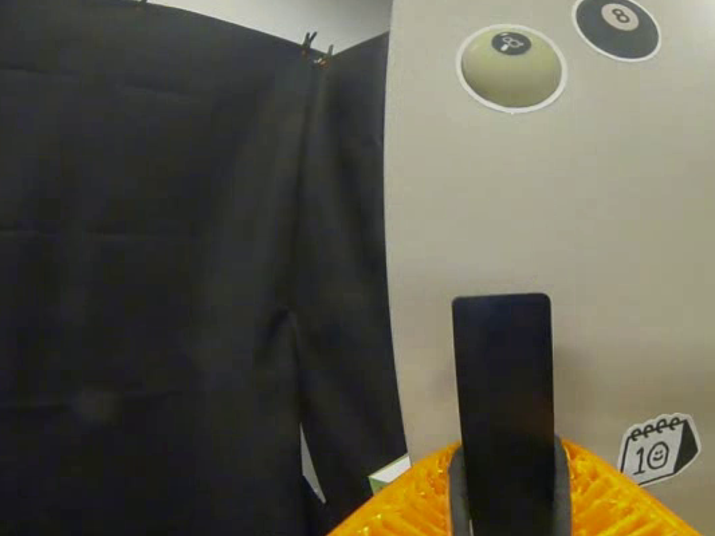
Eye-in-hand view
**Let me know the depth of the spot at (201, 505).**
79.2 cm or so.

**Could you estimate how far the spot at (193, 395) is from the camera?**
Maybe 86.0 cm.

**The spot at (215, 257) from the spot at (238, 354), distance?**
Best guess: 23.8 cm.

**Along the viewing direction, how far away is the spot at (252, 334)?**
Somewhere near 97.1 cm.

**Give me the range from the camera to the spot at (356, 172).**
Maybe 97.7 cm.

